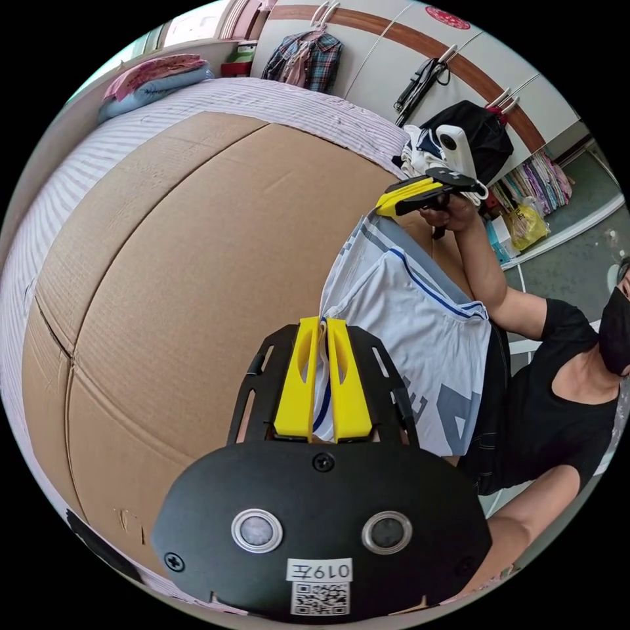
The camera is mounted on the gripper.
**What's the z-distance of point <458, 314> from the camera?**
31.9 cm or so.

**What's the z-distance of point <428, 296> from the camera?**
30.4 cm or so.

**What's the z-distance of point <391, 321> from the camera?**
27.6 cm or so.

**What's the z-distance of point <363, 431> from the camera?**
6.2 cm or so.

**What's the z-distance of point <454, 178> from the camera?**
22.5 cm or so.

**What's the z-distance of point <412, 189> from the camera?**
25.9 cm or so.

